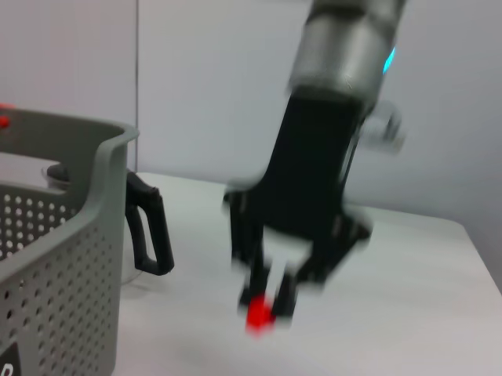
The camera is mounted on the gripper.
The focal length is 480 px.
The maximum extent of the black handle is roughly 10 cm.
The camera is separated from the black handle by 46 cm.
